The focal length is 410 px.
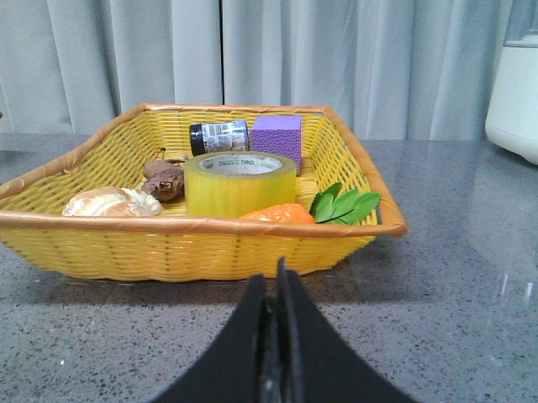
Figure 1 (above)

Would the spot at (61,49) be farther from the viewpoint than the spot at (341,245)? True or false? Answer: True.
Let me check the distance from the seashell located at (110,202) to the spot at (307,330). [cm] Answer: I get 25.7cm.
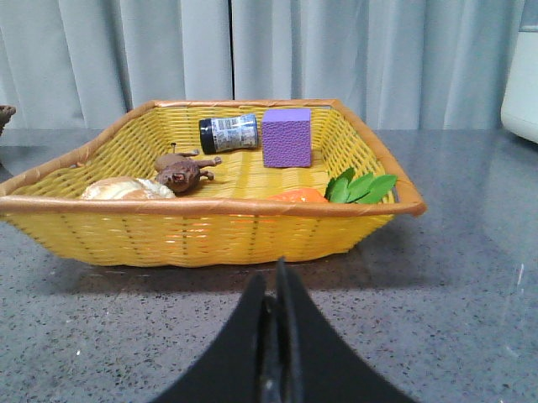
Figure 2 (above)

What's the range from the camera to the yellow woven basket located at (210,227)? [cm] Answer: About 26.5cm.
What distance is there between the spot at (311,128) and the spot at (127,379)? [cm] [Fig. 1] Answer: Just about 45.5cm.
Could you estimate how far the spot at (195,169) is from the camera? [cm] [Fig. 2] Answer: Somewhere near 44.5cm.
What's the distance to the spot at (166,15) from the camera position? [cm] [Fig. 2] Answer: Around 71.4cm.
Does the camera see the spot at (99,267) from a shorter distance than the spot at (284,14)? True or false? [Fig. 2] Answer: True.
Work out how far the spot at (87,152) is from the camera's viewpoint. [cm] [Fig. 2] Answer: 42.3cm or so.
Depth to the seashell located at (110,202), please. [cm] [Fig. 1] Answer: 30.5cm or so.
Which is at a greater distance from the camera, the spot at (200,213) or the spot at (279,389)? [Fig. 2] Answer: The spot at (200,213) is further.
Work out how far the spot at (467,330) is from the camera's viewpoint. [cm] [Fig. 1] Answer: 26.5cm or so.
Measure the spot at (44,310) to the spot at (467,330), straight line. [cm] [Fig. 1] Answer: Around 27.7cm, point to point.
